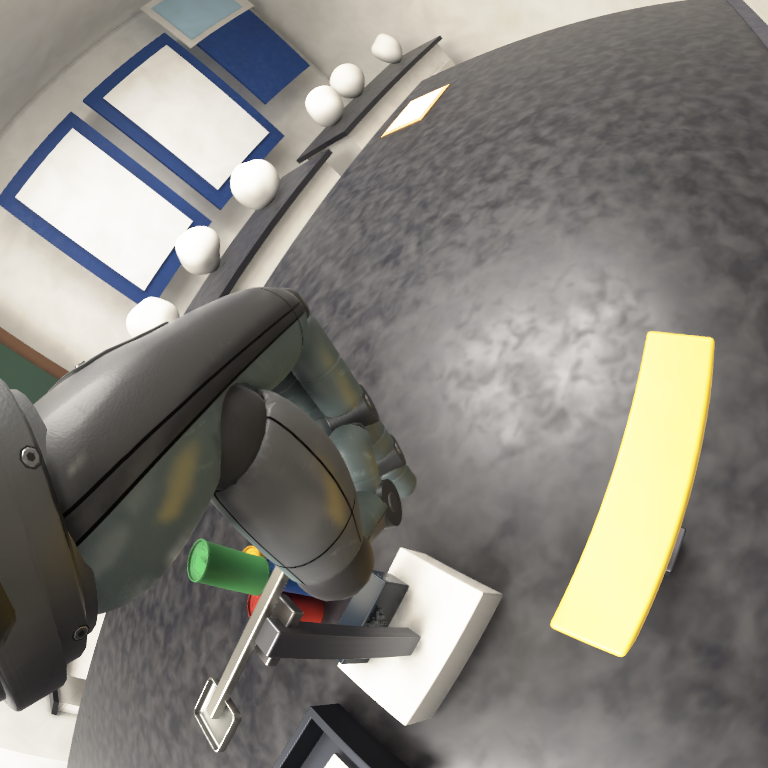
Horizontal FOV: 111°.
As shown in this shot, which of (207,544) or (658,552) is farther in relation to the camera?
(207,544)

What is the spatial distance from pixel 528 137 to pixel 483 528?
2.610 feet

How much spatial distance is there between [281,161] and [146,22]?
7.958ft

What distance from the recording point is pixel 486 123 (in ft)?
2.855

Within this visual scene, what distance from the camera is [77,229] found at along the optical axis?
2.365 m

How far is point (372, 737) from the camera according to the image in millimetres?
323

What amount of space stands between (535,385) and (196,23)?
4.668m

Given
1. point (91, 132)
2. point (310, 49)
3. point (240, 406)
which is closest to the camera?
point (240, 406)

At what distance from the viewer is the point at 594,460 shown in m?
0.355

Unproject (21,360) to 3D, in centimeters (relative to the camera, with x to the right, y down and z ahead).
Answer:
(-290.8, -18.9, 222.5)

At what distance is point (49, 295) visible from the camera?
8.367 feet

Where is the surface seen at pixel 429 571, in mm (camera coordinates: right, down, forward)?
(45, 185, 358)

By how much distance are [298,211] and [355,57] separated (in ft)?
10.168

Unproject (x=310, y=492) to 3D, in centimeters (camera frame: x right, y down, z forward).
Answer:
(-1.7, 2.6, 9.0)

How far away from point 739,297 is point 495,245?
15.47 inches

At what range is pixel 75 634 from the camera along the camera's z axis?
0.041 m

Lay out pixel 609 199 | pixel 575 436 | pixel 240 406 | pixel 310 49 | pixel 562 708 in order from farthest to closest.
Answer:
pixel 310 49, pixel 609 199, pixel 575 436, pixel 562 708, pixel 240 406

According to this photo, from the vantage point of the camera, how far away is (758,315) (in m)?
0.284

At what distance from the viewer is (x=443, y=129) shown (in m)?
1.018

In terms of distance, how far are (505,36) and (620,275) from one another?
3.949m

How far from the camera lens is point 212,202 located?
314.4 cm

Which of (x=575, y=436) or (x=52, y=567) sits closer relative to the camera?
(x=52, y=567)

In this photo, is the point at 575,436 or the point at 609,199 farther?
the point at 609,199
